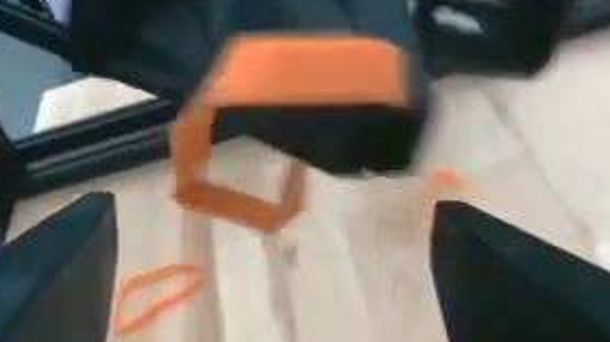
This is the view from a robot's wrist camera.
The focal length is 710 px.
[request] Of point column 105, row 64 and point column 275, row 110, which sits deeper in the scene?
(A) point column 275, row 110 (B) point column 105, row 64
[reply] (B) point column 105, row 64
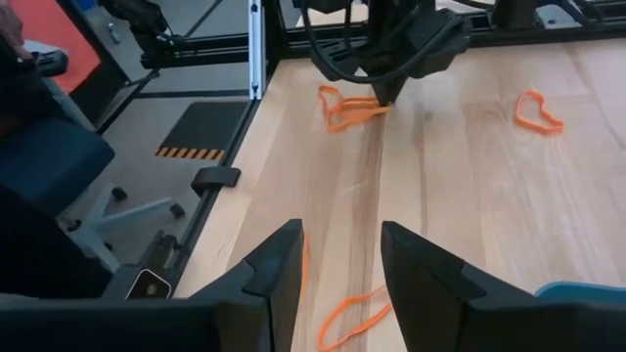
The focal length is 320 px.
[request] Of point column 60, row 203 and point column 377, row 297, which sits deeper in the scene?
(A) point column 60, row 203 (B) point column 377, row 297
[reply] (A) point column 60, row 203
